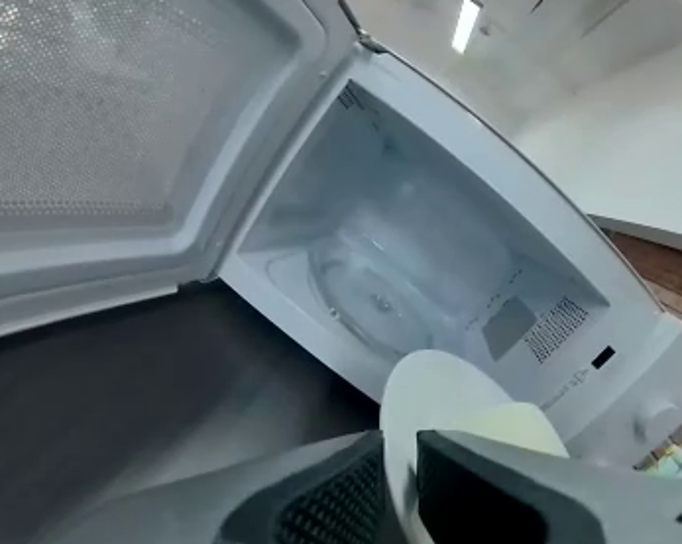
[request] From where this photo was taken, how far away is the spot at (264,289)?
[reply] The spot at (264,289) lies at roughly 10.6 inches from the camera.
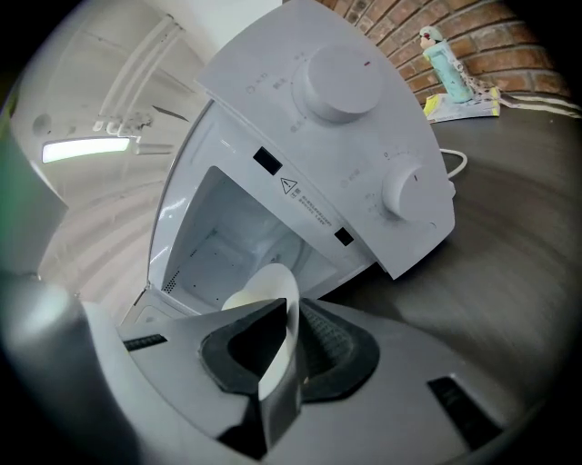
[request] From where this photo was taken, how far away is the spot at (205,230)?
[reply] The spot at (205,230) lies at roughly 13.5 inches from the camera.
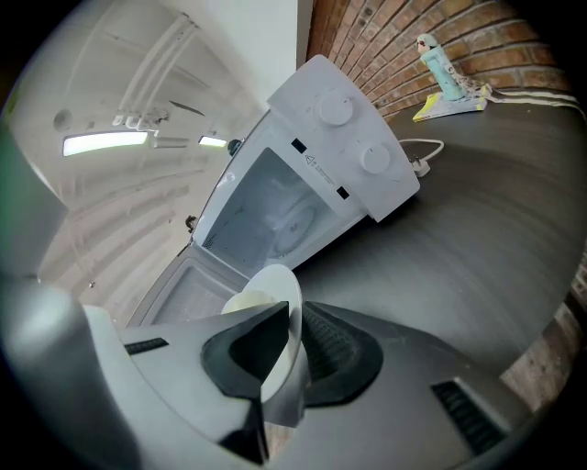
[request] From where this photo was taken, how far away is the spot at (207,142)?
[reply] The spot at (207,142) lies at roughly 102.6 inches from the camera.
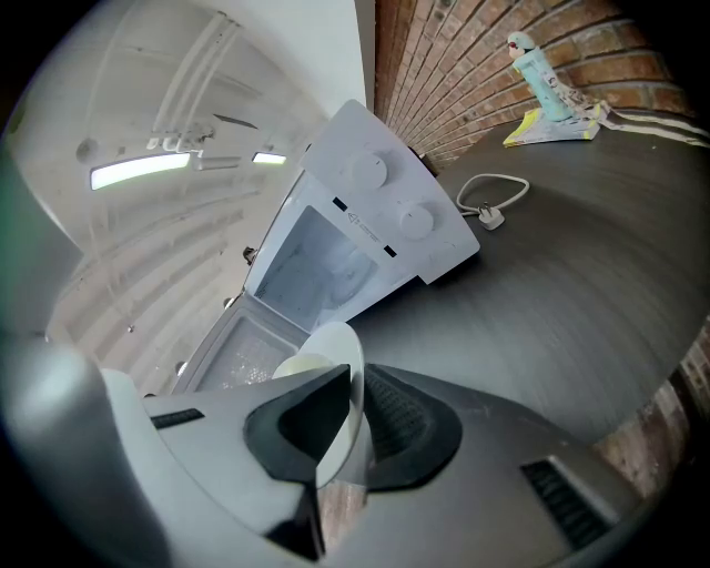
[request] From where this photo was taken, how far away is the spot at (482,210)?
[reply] The spot at (482,210) lies at roughly 9.3 inches from the camera.
